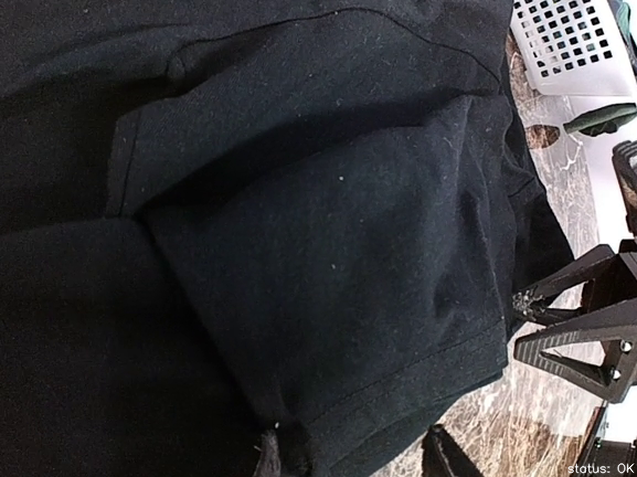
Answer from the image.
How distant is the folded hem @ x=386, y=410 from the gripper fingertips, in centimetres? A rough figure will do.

4

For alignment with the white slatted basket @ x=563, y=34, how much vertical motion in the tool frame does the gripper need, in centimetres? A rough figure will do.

15 up

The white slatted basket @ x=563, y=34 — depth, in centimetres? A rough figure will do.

26

